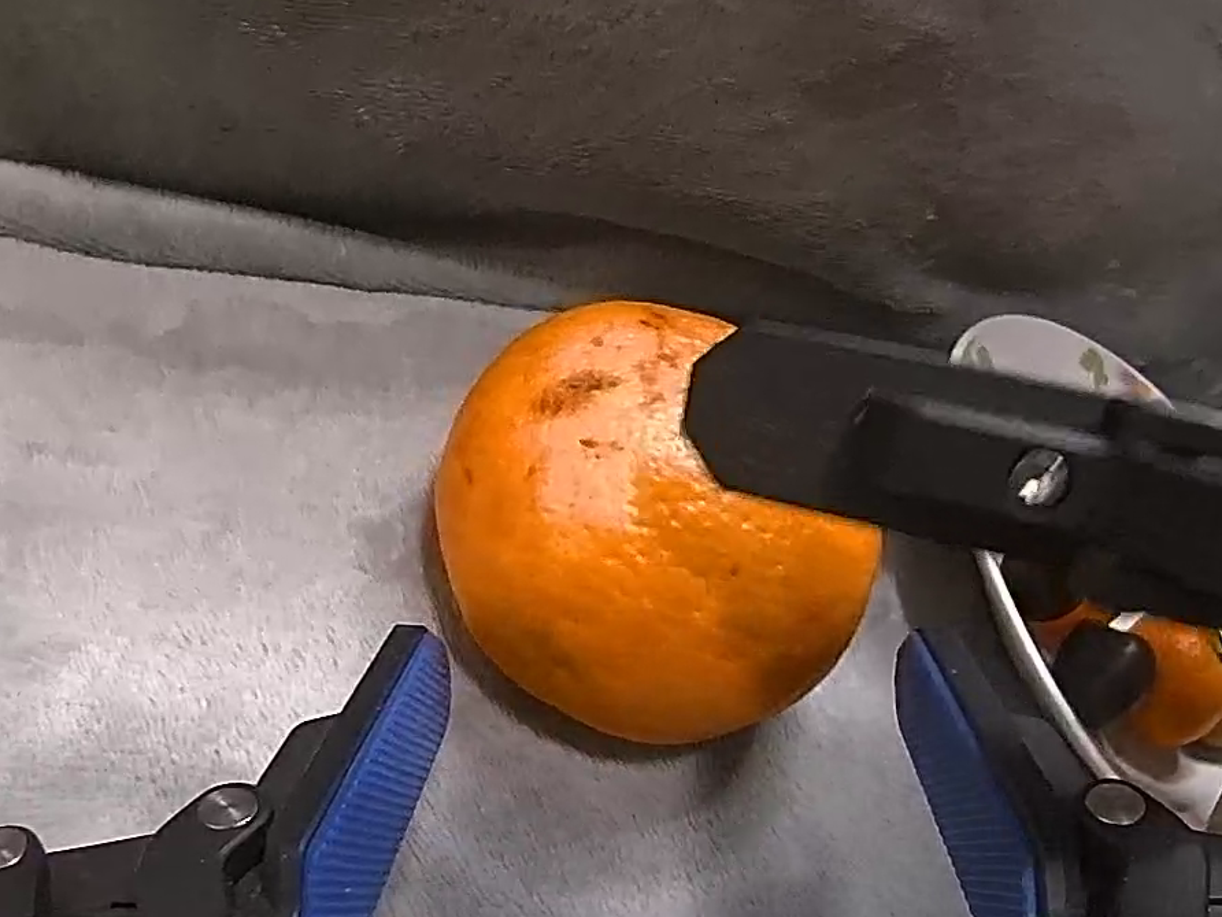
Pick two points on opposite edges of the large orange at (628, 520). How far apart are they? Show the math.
Real span: about 6.6 cm
Edges: (505, 350), (769, 714)
Apparent span = sqrt((769 - 505)^2 + (714 - 350)^2) = 450 px
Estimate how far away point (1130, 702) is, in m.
0.17
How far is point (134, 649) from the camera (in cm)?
10.4
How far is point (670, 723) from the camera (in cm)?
11.5
